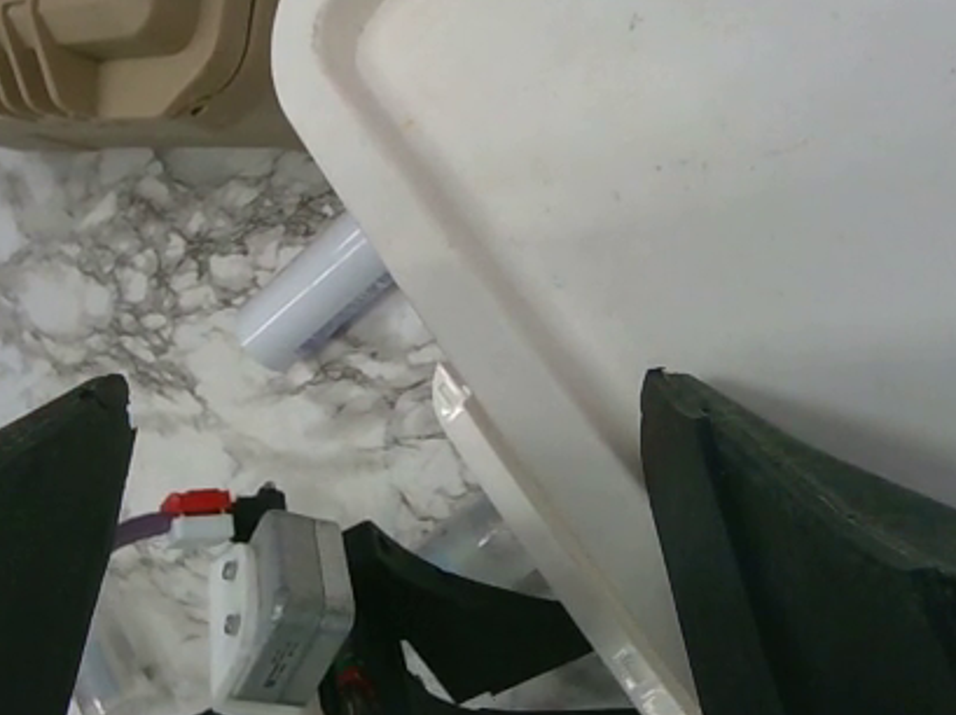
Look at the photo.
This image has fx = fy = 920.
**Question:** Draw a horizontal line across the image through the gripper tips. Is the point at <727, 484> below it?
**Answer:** yes

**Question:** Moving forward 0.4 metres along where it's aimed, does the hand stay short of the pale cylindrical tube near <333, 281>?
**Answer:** no

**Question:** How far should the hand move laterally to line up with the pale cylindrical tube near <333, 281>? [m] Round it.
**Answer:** left 0.04 metres

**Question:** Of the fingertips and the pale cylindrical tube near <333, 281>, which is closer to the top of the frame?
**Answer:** the pale cylindrical tube near <333, 281>

